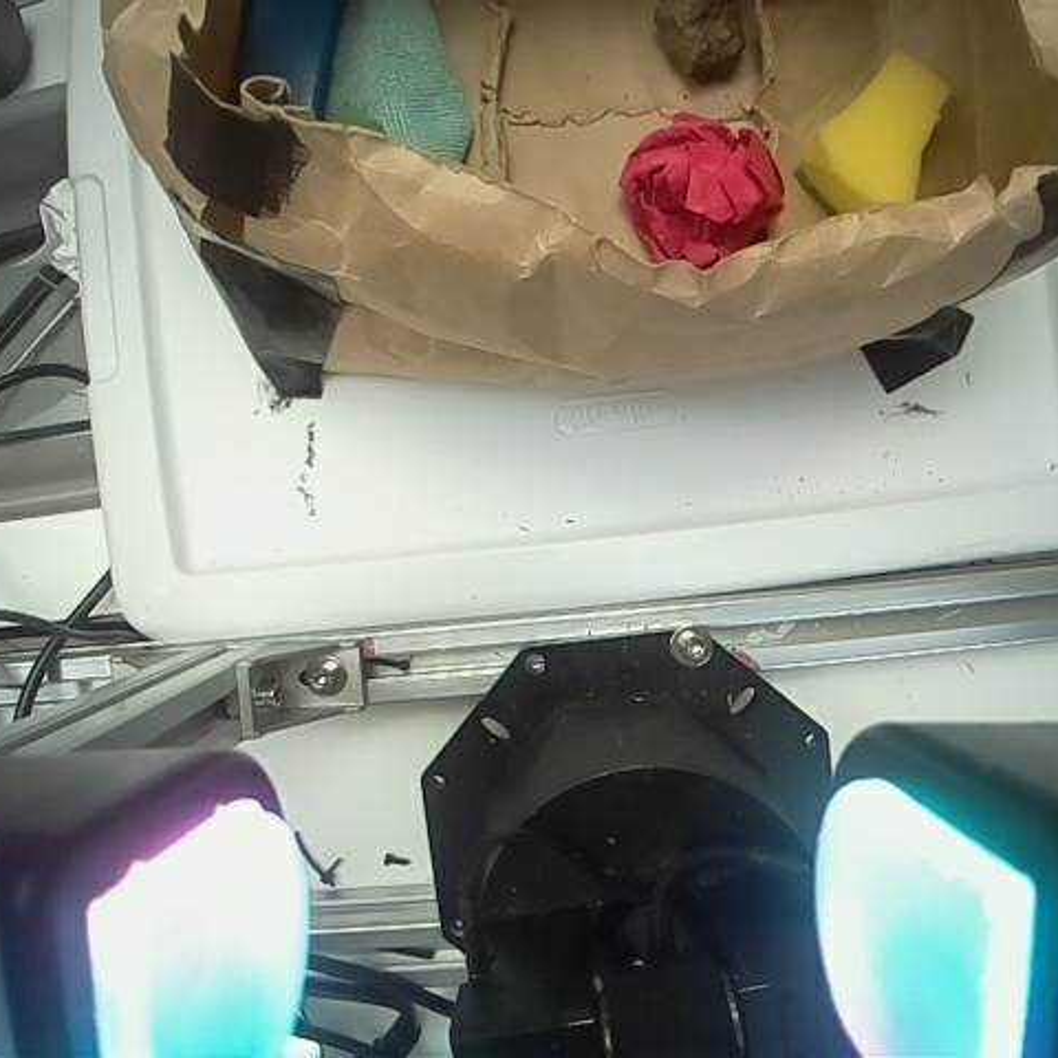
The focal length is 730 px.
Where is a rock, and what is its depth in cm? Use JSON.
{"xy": [684, 38], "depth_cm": 25.5}
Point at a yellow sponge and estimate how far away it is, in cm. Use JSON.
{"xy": [860, 164], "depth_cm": 24.3}
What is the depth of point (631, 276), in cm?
14.7
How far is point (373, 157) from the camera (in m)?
0.149
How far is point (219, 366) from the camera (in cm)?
28.5
